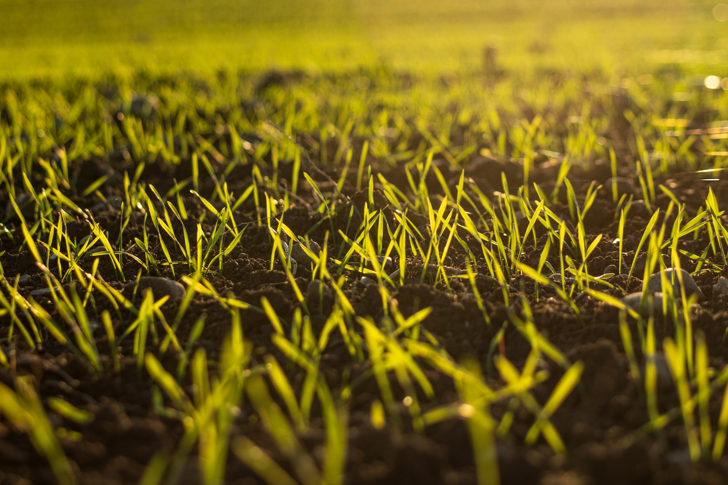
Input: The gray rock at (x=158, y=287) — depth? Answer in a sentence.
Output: The distance from the camera to the gray rock at (x=158, y=287) is 534 millimetres.
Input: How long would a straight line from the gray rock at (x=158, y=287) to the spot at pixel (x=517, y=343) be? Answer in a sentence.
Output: From the gray rock at (x=158, y=287) to the spot at pixel (x=517, y=343) it is 280 millimetres.
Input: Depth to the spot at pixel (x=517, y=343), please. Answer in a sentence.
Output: In camera coordinates, the spot at pixel (x=517, y=343) has a depth of 477 millimetres.
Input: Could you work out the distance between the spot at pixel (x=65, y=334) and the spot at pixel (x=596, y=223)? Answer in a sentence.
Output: In the real scene, the spot at pixel (x=65, y=334) and the spot at pixel (x=596, y=223) are separated by 504 millimetres, point to point.
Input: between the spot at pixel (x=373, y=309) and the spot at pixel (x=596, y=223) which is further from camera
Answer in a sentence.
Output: Of the spot at pixel (x=373, y=309) and the spot at pixel (x=596, y=223), the camera is farther from the spot at pixel (x=596, y=223).
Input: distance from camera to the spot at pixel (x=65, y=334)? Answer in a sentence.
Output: Relative to the camera, the spot at pixel (x=65, y=334) sits at a depth of 498 millimetres.
